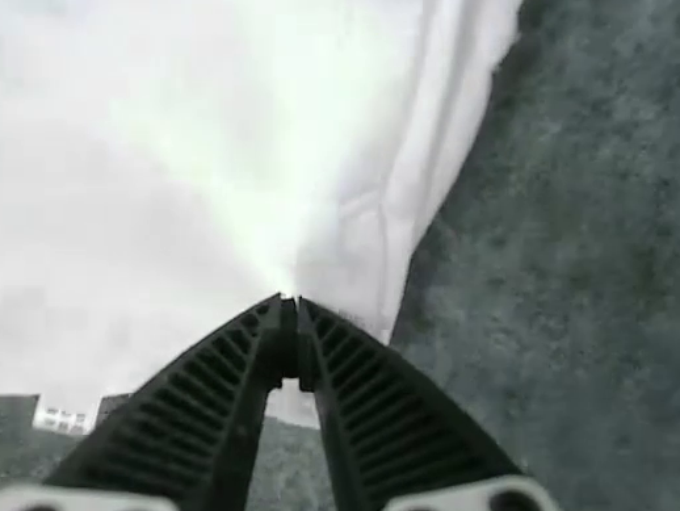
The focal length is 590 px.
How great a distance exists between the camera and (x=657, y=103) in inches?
4.66

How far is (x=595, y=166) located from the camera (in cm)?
12.5

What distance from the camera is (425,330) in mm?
145

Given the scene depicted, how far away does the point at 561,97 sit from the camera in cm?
11.9

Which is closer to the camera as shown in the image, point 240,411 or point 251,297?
point 240,411

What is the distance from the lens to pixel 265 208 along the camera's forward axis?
0.418ft

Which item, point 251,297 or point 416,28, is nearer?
point 416,28

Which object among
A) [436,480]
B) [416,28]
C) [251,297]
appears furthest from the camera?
[251,297]

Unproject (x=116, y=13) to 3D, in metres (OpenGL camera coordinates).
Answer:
(-0.044, 0.047, -0.115)

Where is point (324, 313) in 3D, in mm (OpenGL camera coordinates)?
(-3, -12, -125)

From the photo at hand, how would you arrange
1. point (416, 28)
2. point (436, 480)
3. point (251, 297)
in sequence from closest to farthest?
point (436, 480)
point (416, 28)
point (251, 297)

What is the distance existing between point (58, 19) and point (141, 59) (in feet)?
0.055

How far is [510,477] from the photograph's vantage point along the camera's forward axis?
83mm

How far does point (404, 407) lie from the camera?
9.8 centimetres

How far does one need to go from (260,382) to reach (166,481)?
3.3 cm

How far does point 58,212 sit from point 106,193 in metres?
0.014

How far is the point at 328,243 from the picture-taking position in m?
0.126

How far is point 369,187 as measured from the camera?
0.121 meters

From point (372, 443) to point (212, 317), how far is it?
0.207 feet

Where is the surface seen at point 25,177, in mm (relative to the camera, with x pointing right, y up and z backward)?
(-71, 18, -134)

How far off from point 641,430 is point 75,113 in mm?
157

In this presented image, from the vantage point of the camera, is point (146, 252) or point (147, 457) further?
point (146, 252)

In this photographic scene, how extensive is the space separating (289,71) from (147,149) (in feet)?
0.119
